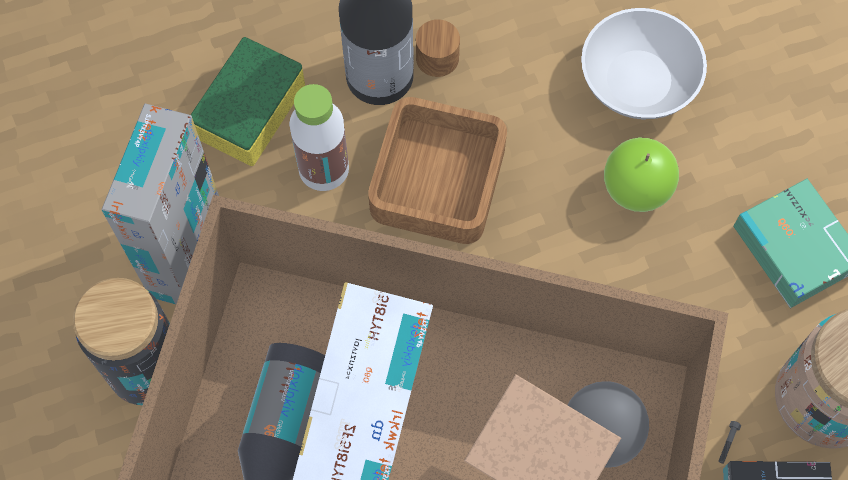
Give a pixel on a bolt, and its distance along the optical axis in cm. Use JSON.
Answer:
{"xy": [729, 440], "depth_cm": 108.6}

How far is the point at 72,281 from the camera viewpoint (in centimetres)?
114.4

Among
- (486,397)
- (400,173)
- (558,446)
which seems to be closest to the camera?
(558,446)

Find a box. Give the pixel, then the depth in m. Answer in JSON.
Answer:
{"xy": [796, 242], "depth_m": 1.128}

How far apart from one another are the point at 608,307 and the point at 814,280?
19.9 centimetres

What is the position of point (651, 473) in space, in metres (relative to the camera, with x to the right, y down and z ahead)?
(0.181, 0.186, 1.080)

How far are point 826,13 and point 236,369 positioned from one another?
623 mm

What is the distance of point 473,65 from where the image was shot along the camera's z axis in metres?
1.223

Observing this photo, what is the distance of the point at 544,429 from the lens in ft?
3.204

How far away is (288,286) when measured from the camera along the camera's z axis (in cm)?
114.0

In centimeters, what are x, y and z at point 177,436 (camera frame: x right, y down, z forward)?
(-19.4, 15.5, 107.0)

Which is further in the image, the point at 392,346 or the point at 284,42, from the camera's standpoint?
the point at 284,42

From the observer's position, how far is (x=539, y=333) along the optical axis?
112.4cm

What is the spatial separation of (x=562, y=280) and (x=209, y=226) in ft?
0.889

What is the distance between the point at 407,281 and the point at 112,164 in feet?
0.963

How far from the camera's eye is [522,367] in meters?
1.113

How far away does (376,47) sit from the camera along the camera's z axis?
1114 millimetres

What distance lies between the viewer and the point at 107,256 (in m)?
1.153

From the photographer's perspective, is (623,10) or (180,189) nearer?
(180,189)
